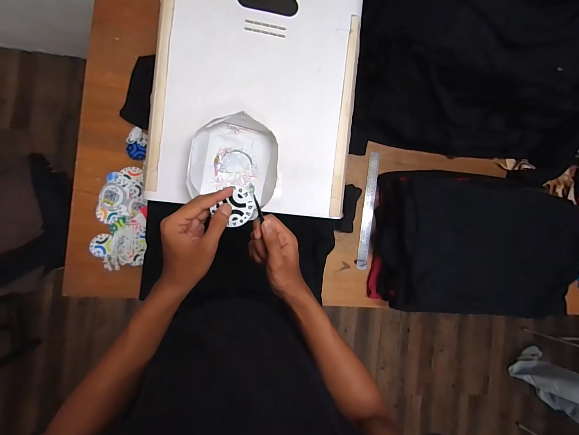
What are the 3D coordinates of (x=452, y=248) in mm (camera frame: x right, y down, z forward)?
(416, 79, 712)

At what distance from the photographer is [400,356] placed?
1.65 m

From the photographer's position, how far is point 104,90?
26.57 inches

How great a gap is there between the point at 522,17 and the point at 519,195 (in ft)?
1.37

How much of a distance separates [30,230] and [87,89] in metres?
0.50

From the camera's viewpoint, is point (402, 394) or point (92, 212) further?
point (402, 394)

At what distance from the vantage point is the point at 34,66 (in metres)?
1.38

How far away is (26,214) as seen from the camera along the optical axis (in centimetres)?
84.2

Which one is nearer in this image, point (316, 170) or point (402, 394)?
point (316, 170)

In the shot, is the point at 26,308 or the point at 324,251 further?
the point at 26,308

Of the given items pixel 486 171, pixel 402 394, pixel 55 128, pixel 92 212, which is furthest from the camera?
pixel 402 394

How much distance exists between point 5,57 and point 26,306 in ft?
3.94

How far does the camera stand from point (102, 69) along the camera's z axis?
2.228 ft

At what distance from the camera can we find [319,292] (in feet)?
2.46

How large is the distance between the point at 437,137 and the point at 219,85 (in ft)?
1.79

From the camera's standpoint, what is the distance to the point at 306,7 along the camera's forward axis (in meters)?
0.57

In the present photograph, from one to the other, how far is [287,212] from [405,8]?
1.620 ft

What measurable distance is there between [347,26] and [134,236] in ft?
2.22

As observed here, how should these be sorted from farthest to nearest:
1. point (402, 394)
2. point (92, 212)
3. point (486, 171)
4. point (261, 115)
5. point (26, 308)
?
point (402, 394)
point (26, 308)
point (486, 171)
point (92, 212)
point (261, 115)

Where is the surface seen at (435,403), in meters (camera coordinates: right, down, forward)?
(0.884, 1.126, 1.689)

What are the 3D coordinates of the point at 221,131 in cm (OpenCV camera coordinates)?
(-13.3, -16.9, 54.4)

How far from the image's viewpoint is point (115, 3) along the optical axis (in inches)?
27.16

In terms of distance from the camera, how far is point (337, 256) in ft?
2.50
